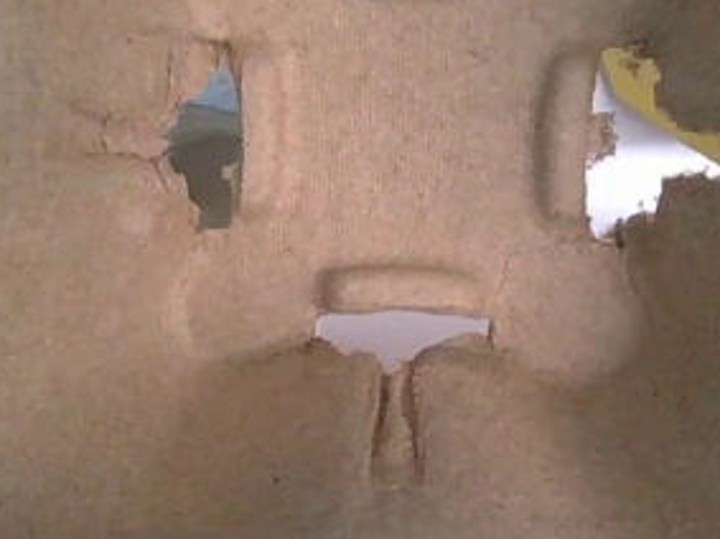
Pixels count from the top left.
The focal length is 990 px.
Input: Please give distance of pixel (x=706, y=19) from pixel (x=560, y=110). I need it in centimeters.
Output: Roughly 1.8 cm in a straight line.
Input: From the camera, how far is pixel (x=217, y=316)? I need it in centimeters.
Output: 11.1 cm or so.
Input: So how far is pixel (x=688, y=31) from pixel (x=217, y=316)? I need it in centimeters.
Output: I get 5.7 cm.
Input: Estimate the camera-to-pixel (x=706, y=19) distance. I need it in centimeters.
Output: I'd estimate 9.8 cm.
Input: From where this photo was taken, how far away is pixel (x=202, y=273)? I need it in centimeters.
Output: Roughly 11.1 cm from the viewpoint.
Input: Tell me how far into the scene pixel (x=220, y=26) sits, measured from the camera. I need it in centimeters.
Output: Roughly 10.8 cm.
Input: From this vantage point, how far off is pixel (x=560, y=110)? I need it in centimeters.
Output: Its depth is about 11.0 cm.
